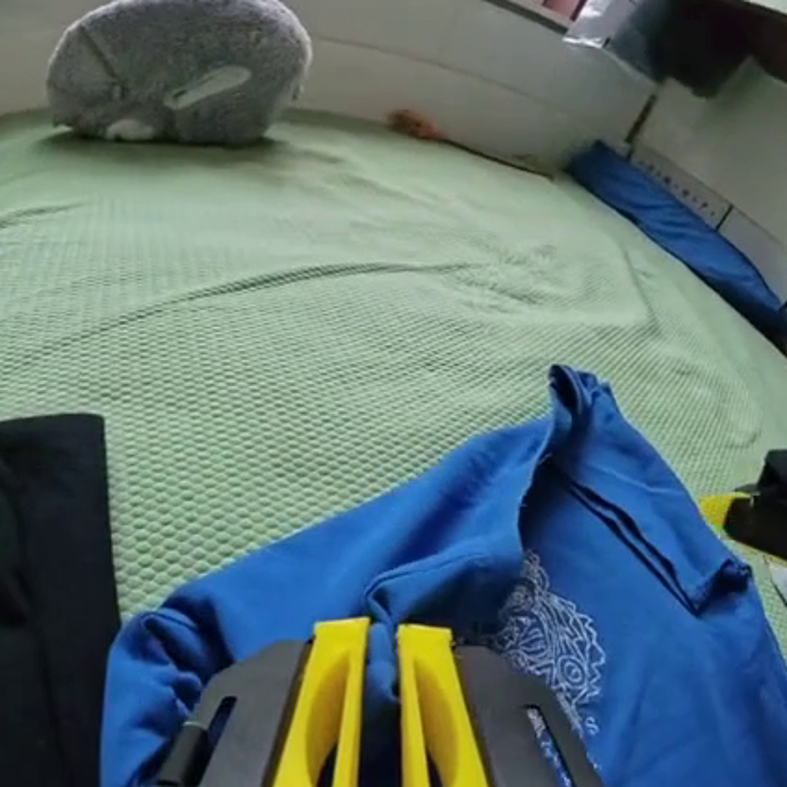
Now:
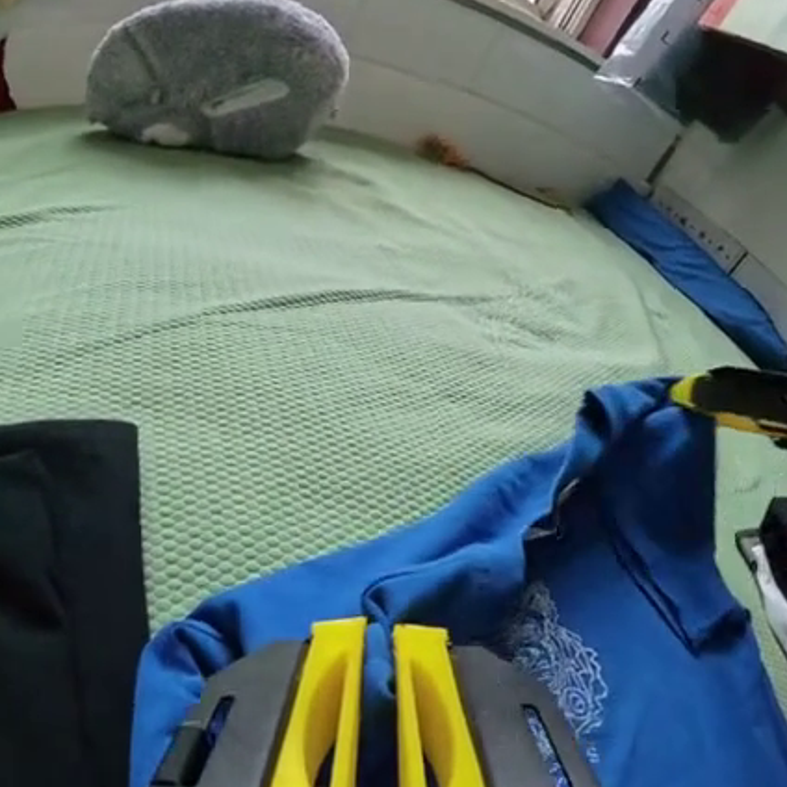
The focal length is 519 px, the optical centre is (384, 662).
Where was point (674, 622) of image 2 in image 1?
[671, 582]
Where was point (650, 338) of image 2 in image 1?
[637, 297]
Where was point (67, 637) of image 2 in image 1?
[36, 633]
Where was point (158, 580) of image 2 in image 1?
[130, 570]
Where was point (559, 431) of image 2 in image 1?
[542, 395]
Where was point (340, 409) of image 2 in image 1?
[313, 385]
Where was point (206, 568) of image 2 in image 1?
[179, 555]
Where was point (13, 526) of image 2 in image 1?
out of view
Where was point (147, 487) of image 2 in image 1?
[117, 478]
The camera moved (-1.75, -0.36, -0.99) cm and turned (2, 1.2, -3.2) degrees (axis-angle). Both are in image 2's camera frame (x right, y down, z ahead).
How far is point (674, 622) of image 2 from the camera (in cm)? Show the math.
Same point in image 1: (671, 582)
Lens distortion: too large to triangulate
Depth by eye ≈ 42.2 cm
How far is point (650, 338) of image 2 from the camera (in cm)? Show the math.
Same point in image 1: (637, 297)
Lens distortion: too large to triangulate
Depth by eye ≈ 81.1 cm
